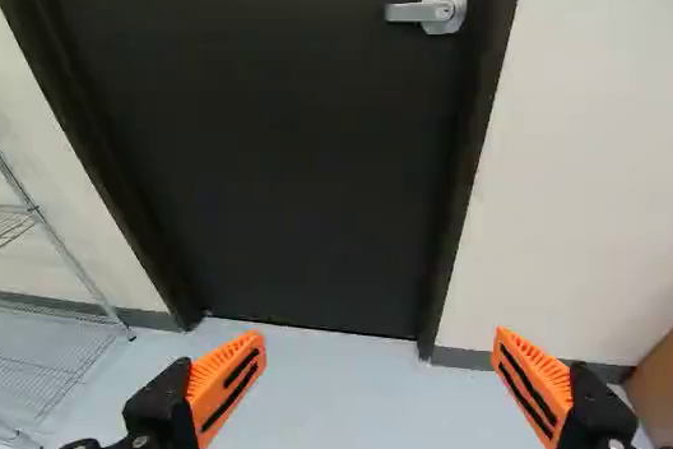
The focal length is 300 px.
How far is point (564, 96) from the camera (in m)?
0.571
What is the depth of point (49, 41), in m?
0.582
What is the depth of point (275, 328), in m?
1.214
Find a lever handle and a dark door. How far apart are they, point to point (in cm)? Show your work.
Lever handle: pixel (418, 10), depth ≈ 54.1 cm
Dark door: pixel (272, 153), depth ≈ 77.3 cm
Offset across the image ≈ 38.1 cm
Depth offset = 77.3 - 54.1 = 23.2 cm
Distance = √(offset across the image² + depth offset²) = √(38.1² + 23.2²) = 44.6 cm
